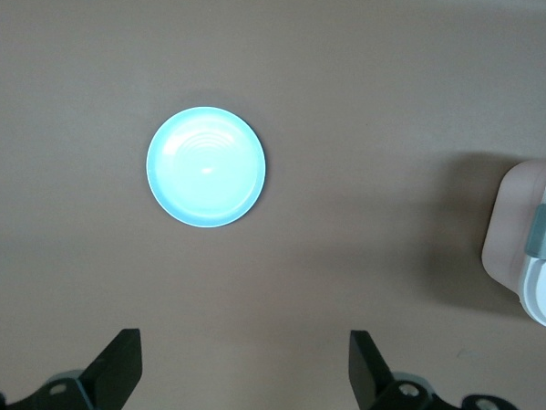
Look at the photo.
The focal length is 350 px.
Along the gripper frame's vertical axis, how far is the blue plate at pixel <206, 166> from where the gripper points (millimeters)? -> It's 106 mm up in the gripper's frame.
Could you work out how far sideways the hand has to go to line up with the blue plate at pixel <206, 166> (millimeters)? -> About 87 mm to the left.
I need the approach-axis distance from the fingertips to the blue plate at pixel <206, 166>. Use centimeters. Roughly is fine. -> Estimated 41 cm.
